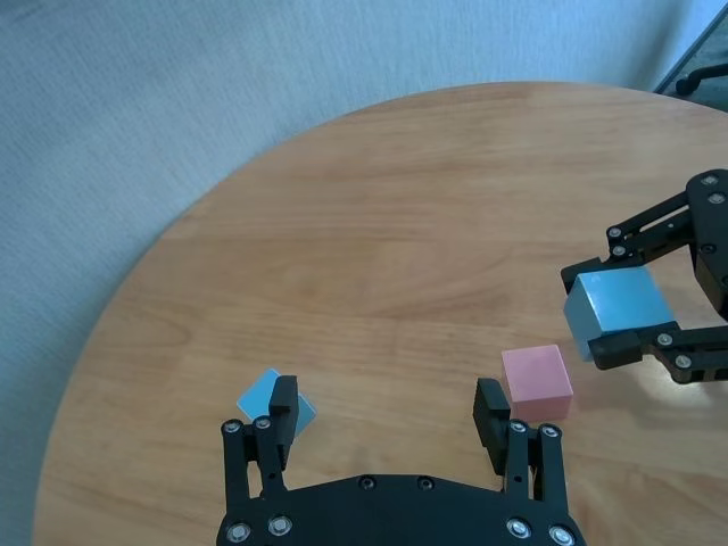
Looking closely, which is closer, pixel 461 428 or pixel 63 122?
pixel 461 428

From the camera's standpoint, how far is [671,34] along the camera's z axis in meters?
1.40

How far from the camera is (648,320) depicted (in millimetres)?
182

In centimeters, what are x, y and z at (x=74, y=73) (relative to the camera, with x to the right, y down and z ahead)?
(-23.3, -16.7, 36.2)

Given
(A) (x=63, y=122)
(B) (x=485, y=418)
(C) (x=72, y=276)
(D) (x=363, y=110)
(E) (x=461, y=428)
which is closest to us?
(B) (x=485, y=418)

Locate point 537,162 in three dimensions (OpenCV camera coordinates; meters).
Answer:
(0.154, -0.099, 0.382)

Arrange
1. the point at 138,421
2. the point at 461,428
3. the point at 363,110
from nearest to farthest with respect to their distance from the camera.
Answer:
1. the point at 461,428
2. the point at 138,421
3. the point at 363,110

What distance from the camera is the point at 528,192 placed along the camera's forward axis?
0.36 metres

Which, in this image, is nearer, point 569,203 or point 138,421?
point 138,421

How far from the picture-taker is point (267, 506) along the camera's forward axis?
0.348 feet

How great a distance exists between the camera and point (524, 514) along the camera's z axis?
4.05 inches

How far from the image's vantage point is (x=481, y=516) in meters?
0.10

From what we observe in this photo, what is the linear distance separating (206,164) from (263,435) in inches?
15.85

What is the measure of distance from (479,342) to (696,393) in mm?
117

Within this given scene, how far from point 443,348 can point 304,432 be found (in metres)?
0.10

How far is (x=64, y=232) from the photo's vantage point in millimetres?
404

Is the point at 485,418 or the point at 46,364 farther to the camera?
the point at 46,364

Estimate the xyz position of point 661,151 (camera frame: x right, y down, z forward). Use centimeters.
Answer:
(24.1, -10.0, 35.1)

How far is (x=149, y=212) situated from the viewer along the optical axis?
1.486 feet

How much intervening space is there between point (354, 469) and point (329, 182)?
10.90 inches

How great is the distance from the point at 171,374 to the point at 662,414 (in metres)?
0.32

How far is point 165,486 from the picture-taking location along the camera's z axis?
0.926ft

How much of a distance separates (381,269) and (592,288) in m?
0.18
